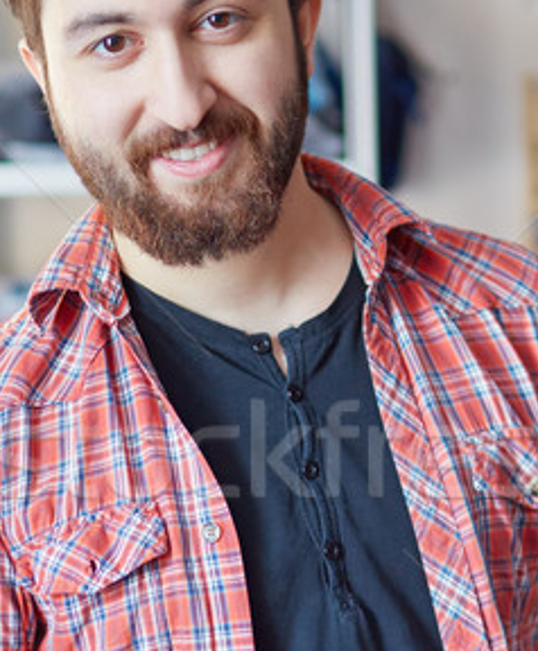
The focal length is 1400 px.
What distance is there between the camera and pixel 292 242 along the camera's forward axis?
3.25ft

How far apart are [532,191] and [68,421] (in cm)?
239

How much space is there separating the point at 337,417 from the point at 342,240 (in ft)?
0.51

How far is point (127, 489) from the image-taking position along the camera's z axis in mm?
861

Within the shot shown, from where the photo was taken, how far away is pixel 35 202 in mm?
3011

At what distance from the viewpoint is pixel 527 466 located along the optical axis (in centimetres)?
92

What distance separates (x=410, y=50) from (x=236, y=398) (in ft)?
7.55

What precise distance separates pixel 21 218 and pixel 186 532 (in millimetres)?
2274

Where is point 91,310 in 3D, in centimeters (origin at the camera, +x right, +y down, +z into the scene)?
(-11, -1, 92)

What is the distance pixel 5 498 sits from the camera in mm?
846

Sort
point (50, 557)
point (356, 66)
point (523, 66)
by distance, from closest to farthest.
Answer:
point (50, 557) < point (356, 66) < point (523, 66)

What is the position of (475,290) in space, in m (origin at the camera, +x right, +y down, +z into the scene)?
(0.14, -0.02, 0.99)

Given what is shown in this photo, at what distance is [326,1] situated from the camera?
9.51 ft

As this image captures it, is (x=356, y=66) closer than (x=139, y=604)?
No

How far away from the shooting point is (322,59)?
2717mm

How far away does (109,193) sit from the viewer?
3.00ft

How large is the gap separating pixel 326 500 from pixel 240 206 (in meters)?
0.20

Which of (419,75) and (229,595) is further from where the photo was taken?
(419,75)

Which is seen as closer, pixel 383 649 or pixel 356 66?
pixel 383 649

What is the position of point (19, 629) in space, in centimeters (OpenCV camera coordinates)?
(-15, 19, 85)

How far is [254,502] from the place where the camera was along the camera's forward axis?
0.88 metres

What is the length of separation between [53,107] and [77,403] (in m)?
0.22

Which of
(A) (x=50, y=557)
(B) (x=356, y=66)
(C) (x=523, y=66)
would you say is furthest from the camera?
(C) (x=523, y=66)
